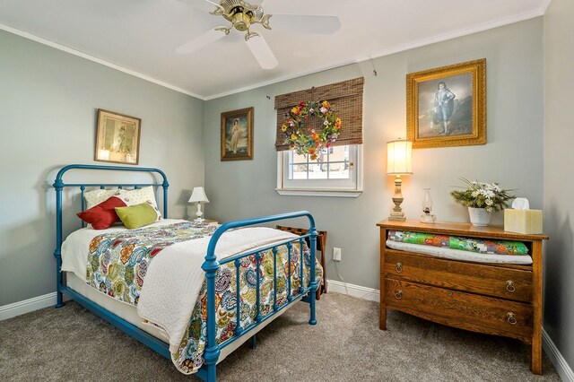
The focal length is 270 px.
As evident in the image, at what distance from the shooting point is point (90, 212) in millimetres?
2400

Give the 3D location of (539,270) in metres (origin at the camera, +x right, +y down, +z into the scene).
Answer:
(1.51, 0.47, 1.59)

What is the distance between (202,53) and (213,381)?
8.98 feet

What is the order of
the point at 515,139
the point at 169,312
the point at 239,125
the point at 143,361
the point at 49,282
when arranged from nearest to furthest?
the point at 169,312 < the point at 143,361 < the point at 515,139 < the point at 49,282 < the point at 239,125

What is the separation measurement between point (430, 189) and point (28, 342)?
3.34m

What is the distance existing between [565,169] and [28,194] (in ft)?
13.2

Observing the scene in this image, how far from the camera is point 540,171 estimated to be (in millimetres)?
1987

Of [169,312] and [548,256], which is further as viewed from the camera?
[548,256]

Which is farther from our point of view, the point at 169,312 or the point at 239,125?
the point at 239,125

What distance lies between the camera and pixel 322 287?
2.78m

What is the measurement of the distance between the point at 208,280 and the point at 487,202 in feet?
6.43

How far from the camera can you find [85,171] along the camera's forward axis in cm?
274

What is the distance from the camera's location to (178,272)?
1.45 m

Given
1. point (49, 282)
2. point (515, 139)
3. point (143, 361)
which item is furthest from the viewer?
point (49, 282)

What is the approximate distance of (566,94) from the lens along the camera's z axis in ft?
5.24

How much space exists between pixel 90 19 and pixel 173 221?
6.20ft

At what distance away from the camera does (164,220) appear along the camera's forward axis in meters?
2.97

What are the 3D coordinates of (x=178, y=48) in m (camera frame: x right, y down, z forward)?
(-0.79, -1.04, 1.94)

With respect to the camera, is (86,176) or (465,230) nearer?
(465,230)

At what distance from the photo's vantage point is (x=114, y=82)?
9.66ft

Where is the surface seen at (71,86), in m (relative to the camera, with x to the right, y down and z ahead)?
(-2.12, -1.03, 2.62)

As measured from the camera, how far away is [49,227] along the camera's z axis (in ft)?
8.18

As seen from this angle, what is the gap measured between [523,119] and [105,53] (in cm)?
379
